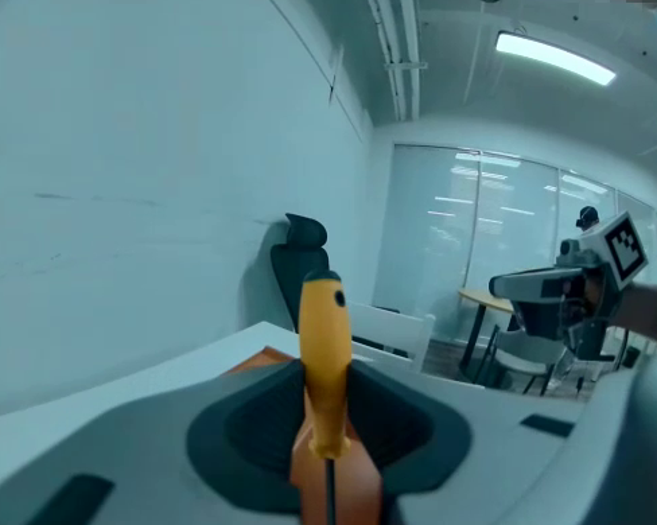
Prompt: Depth-wise, which is further back, the screwdriver at pixel (325,356) or point (214,267)?
A) point (214,267)
B) the screwdriver at pixel (325,356)
Response: A

Prompt: Which sits in front relative to the camera, point (174,174) or point (442,185)?
A) point (442,185)
B) point (174,174)
Response: B

Prompt: Estimate how far the screwdriver at pixel (325,356) lies from point (295,377) in the physical scene.
Response: 1.8 centimeters

Prompt: How far back from the lens is point (399,123)?
A) 536.5 centimeters
B) 351.0 centimeters
C) 229.6 centimeters
D) 150.2 centimeters
Response: C

Prompt: quick q: point (295,377) farther from cam than point (282,76)?
A) Yes
B) No
Response: B

